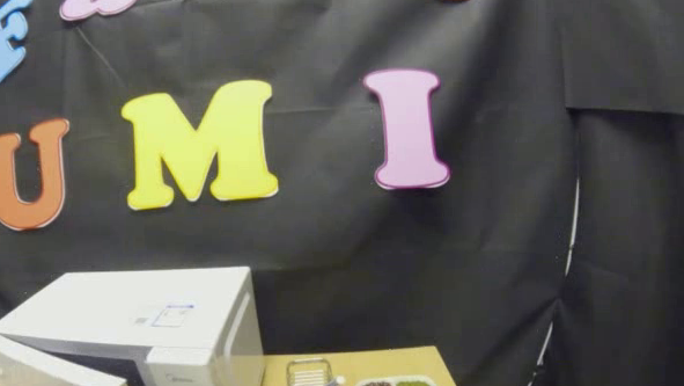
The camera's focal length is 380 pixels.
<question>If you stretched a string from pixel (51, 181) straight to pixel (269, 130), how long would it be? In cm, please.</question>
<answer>58.0 cm.</answer>
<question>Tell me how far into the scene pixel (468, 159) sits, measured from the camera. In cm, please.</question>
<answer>84.2 cm.</answer>
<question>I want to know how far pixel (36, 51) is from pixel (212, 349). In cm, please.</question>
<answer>100.2 cm.</answer>
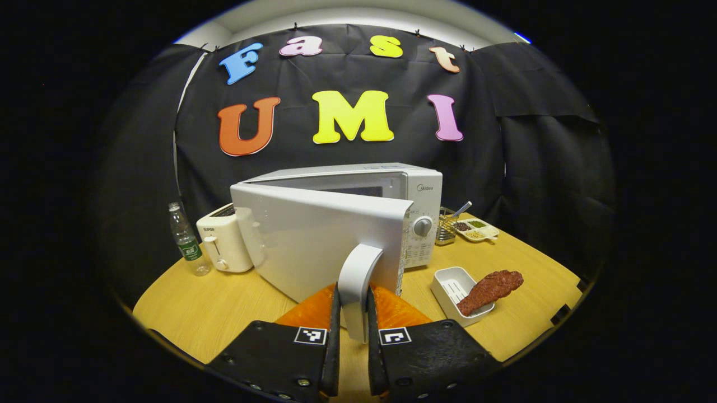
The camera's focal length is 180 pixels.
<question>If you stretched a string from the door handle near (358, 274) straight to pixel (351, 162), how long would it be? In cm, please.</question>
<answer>65.6 cm.</answer>
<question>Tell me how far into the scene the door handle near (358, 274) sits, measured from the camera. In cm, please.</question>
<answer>11.3 cm.</answer>
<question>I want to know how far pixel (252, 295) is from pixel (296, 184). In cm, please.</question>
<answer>27.3 cm.</answer>
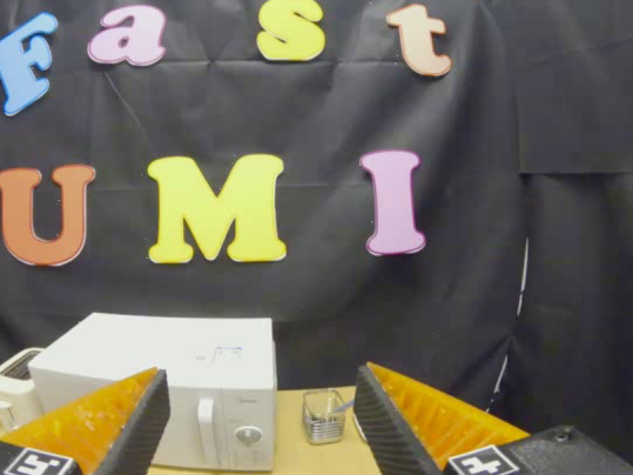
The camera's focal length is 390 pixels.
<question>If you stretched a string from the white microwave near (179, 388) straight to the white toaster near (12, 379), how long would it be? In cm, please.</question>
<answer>37.5 cm.</answer>
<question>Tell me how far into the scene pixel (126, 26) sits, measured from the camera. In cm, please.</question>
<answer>82.3 cm.</answer>
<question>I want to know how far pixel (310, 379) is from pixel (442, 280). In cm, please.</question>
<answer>50.0 cm.</answer>
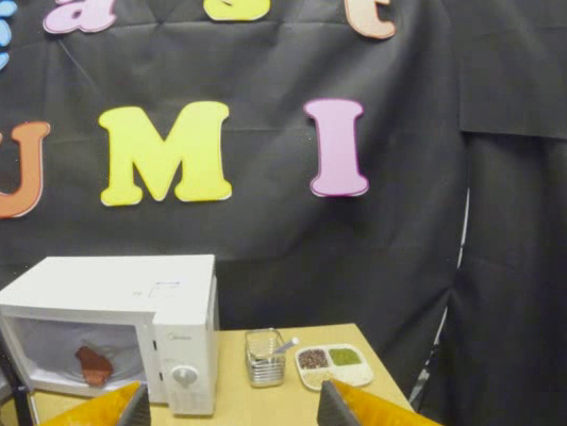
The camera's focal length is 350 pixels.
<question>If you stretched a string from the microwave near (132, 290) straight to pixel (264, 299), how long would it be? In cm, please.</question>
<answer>49.9 cm.</answer>
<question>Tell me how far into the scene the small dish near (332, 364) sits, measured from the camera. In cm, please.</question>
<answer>71.3 cm.</answer>
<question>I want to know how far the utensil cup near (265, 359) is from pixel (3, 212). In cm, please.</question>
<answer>88.4 cm.</answer>
